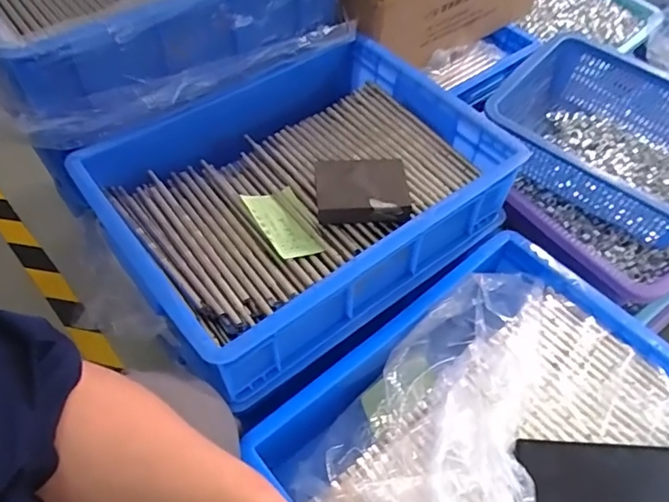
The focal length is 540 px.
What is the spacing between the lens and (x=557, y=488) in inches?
18.49

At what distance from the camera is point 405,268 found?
1.935ft

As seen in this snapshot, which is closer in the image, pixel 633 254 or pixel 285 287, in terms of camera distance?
pixel 285 287

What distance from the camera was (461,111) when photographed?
626 mm

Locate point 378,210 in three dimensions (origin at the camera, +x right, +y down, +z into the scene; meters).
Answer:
(0.045, -0.041, 0.545)

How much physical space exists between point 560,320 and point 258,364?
1.085 feet

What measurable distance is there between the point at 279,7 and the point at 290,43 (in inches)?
1.74

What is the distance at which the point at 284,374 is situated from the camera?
0.533m

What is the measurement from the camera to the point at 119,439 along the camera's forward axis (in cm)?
31.0

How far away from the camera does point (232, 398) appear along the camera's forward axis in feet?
1.657

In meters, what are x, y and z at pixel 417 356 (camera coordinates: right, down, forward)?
(0.093, 0.118, 0.603)

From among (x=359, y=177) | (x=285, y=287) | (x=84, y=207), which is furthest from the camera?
(x=84, y=207)

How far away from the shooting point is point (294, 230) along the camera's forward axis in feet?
1.851

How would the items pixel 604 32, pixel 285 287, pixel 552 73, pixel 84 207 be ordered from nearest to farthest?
pixel 285 287
pixel 84 207
pixel 552 73
pixel 604 32

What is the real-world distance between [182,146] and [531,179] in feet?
1.484

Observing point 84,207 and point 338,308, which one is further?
point 84,207

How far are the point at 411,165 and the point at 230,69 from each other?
0.238 m

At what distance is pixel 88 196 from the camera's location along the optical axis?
533mm

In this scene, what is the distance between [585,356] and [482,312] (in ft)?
0.403

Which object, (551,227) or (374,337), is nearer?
(374,337)

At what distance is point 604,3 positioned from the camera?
105.3 cm

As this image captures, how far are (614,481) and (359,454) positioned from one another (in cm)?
22.5

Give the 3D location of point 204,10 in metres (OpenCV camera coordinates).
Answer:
(-0.136, -0.252, 0.563)
